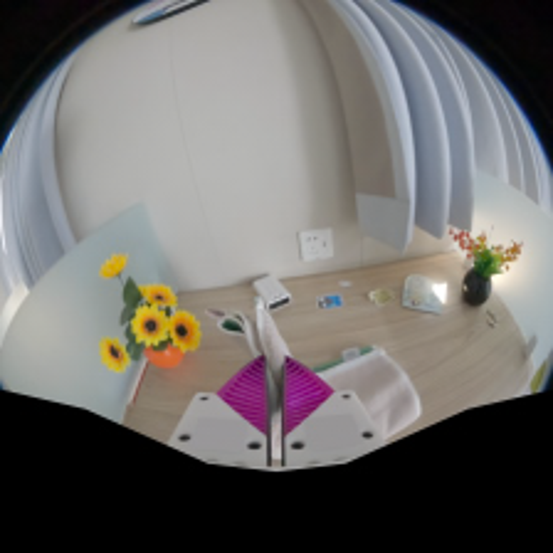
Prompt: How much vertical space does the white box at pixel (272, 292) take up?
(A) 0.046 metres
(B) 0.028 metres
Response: (B)

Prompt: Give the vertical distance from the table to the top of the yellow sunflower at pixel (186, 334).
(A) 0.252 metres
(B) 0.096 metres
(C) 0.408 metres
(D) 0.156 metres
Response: (D)

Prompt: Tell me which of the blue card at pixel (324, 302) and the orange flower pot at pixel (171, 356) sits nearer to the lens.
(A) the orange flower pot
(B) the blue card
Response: (A)

